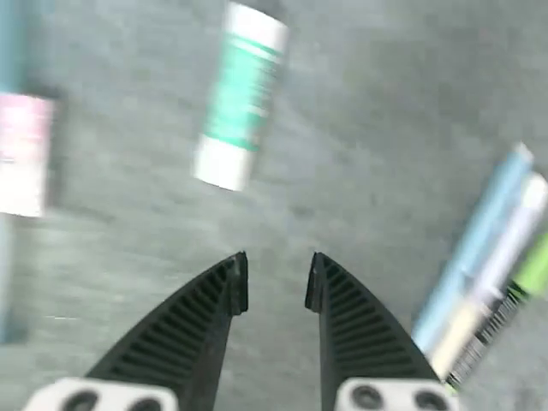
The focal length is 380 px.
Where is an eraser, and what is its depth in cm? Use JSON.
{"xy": [23, 153], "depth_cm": 20.2}
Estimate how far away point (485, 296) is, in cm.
23.1
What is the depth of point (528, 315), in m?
0.236
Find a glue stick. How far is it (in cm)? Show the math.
Pixel: (237, 106)
Edge pixels: (212, 92), (267, 103)
Span in the image = sqrt((267 - 212)^2 + (103 - 92)^2) = 56 px
True span ≈ 2.8 cm
Depth = focal length * true span / span in the image = 380 * 2.8 / 56 = 19.0 cm
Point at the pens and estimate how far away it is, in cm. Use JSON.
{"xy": [489, 265], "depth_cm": 22.4}
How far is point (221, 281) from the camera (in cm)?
11.8
